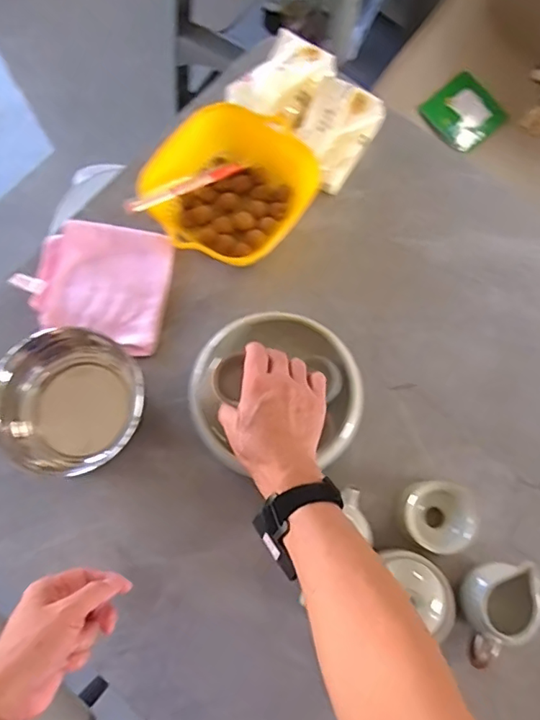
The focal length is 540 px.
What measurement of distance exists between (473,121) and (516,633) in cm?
97.1

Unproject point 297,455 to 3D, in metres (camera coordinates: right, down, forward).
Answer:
(0.026, 0.088, 0.496)

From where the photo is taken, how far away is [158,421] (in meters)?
0.645

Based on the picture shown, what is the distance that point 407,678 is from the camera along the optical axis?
0.327 meters

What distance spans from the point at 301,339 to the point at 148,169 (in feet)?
0.921

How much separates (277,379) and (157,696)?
38.4 cm

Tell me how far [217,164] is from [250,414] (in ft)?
1.232

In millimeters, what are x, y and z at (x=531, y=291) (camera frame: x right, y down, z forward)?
(341, -90, 701)

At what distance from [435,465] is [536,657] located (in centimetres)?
23.0

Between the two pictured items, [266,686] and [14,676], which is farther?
[266,686]

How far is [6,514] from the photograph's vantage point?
614 mm

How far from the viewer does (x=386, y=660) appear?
342 millimetres

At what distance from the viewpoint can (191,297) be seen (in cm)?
70.0

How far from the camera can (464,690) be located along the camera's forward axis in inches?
22.48

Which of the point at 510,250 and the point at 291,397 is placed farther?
the point at 510,250

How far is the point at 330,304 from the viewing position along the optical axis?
2.356 feet

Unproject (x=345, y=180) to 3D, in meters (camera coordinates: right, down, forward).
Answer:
(0.103, -0.245, 0.733)

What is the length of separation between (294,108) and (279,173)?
0.325 feet

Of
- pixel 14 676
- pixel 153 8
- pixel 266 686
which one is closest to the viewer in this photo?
pixel 14 676

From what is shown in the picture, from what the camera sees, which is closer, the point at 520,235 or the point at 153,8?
the point at 520,235

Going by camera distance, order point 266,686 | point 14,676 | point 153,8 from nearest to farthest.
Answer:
point 14,676 < point 266,686 < point 153,8

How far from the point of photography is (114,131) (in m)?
1.950

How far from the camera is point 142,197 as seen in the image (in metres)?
0.649
